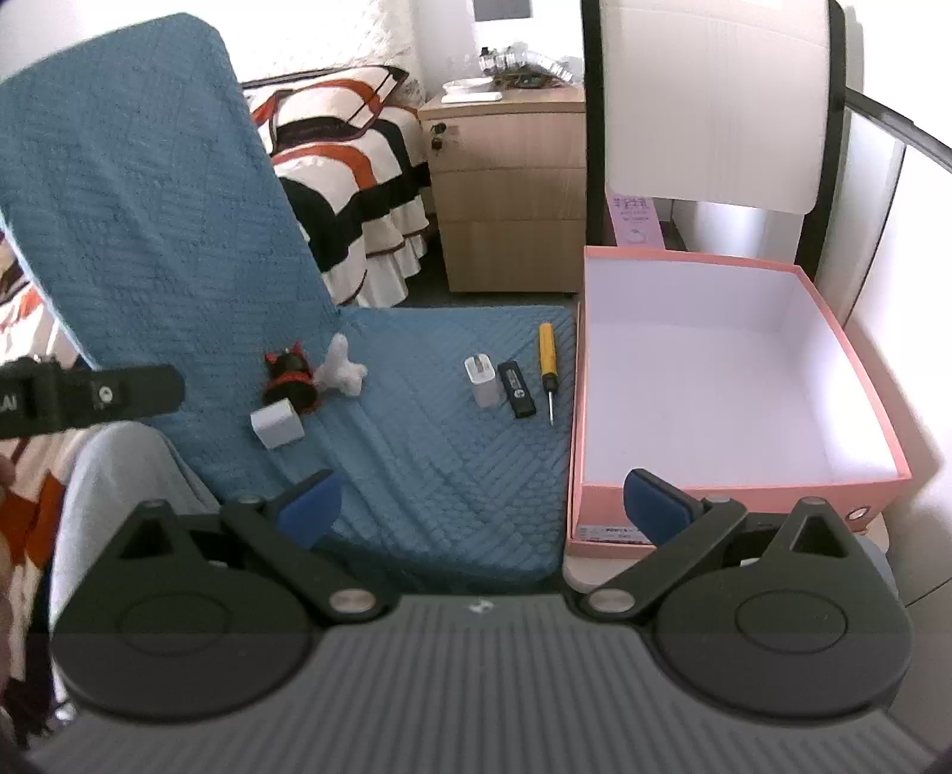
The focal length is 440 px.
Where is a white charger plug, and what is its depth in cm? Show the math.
Pixel: (484, 381)
Endpoints: (475, 355), (492, 407)
Apparent span = √((492 - 475)² + (407 - 355)²) = 55 px
Physical span ≈ 6.4 cm
Depth = focal length × physical span / apparent span = 440 × 6.4 / 55 = 51.2 cm
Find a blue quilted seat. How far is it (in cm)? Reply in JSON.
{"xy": [429, 465], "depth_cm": 45.8}
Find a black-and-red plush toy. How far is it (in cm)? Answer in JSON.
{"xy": [290, 381], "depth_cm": 49.3}
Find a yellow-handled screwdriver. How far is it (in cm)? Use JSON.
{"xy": [548, 368], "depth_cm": 51.4}
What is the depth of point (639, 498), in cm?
11.1
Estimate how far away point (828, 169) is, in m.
0.390
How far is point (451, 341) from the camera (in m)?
0.596
